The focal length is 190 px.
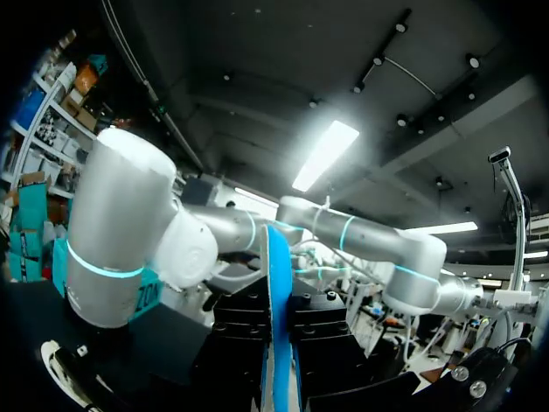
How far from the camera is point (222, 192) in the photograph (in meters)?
4.92

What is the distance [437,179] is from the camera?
2043 mm

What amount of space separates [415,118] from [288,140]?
196.7cm

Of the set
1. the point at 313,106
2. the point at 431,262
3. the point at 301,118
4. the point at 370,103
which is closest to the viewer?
the point at 431,262

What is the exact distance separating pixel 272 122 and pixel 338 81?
127.4cm

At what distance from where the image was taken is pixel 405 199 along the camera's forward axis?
2.88m

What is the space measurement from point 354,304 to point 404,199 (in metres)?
2.33

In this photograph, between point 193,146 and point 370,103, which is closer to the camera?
point 370,103

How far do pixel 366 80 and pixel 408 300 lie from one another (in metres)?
1.92

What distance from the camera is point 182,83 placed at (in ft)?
7.16

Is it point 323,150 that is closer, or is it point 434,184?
point 323,150

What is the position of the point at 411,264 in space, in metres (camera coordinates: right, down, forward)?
(0.292, 0.124, 0.302)

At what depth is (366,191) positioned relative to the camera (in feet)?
10.85

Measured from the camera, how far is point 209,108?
9.057 ft

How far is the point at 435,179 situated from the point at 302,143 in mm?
2285

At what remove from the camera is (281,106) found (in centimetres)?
222.4

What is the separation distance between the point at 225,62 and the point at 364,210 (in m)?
4.09

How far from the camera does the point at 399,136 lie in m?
1.80

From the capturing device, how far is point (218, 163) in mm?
4373

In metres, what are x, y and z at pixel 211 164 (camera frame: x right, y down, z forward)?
(-1.536, -1.014, 4.296)

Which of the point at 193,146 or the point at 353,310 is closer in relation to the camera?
the point at 353,310

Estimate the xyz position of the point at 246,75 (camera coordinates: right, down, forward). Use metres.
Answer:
(-0.364, -1.627, 1.873)

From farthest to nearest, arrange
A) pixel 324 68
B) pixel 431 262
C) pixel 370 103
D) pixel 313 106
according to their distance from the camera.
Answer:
pixel 313 106 → pixel 370 103 → pixel 324 68 → pixel 431 262
